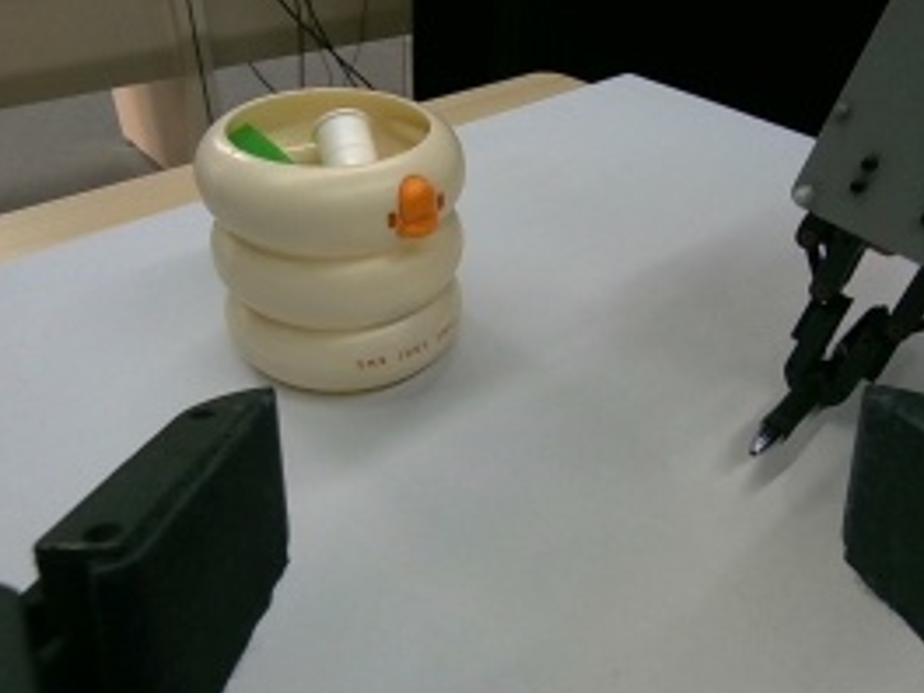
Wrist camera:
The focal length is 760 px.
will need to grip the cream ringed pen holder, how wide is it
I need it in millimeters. 96 millimetres
